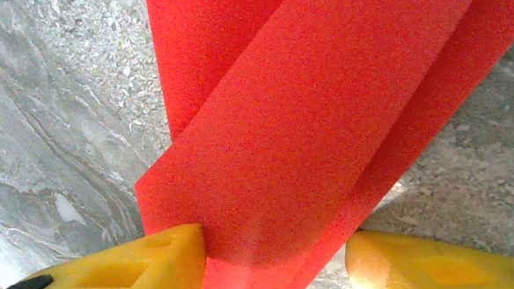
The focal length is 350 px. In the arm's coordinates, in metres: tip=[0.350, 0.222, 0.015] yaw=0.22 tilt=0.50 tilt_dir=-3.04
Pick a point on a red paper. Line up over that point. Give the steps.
Red paper: at (270, 156)
Going straight down, the gripper lands at: (286, 239)
Gap right in the image: about -0.001 m
Gap up in the image: about 0.028 m
Image right, in the arm's axes = (cos(yaw), sin(yaw)) = (cos(0.22), sin(0.22)) = (0.976, 0.218)
Image up, in the arm's axes = (-sin(yaw), cos(yaw)) = (-0.218, 0.976)
Move = gap right * image right + gap up * image up = -0.001 * (0.976, 0.218) + 0.028 * (-0.218, 0.976) = (-0.007, 0.027) m
Target = tip + move = (0.350, 0.222) + (-0.007, 0.027) = (0.343, 0.249) m
Length of the move = sqrt((-0.007)^2 + 0.027^2) = 0.028 m
Lined up before moving (within 0.02 m)? 0.028 >= 0.02, so no
